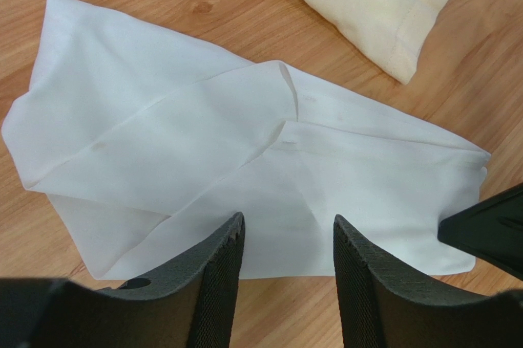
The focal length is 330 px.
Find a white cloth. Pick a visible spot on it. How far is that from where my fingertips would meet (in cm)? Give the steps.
Where the fingertips would meet: at (287, 223), depth ≈ 14.9 cm
White cloth: at (167, 134), depth ≈ 13.9 cm
Ahead = object depth − fingertip depth = 13.9 − 14.9 = -1.0 cm
Right of the fingertips ≈ -5.0 cm
Down from the fingertips ≈ -3.8 cm
Straight-line distance = √(ahead² + right² + down²) = √((-1.0)² + (-5.0)² + (-3.8)²) = 6.4 cm
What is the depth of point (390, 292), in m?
0.07
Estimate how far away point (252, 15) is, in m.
0.15
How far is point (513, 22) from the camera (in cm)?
21.8
